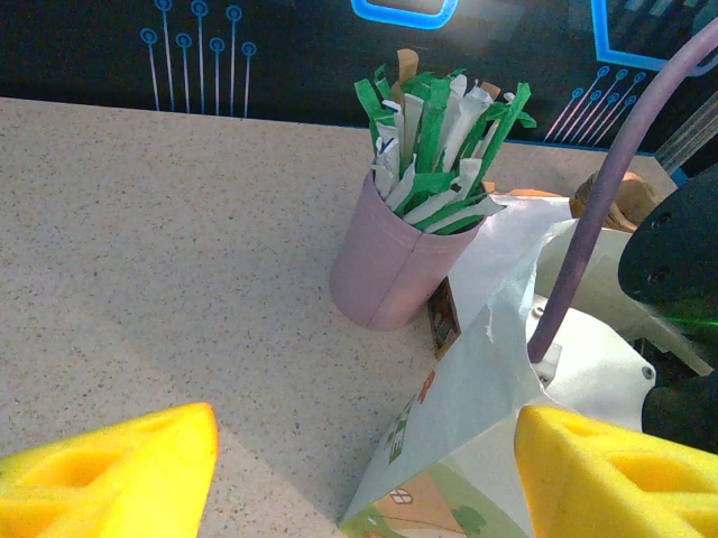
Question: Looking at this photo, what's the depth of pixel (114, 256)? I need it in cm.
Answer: Looks like 41.8 cm.

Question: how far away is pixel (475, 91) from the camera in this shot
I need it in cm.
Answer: 32.1 cm, roughly.

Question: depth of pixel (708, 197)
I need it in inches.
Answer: Depth: 5.1 in.

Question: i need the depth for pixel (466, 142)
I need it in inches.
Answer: Depth: 13.5 in.

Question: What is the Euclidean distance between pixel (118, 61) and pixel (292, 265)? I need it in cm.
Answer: roughly 32.2 cm

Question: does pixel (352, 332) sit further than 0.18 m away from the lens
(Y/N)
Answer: Y

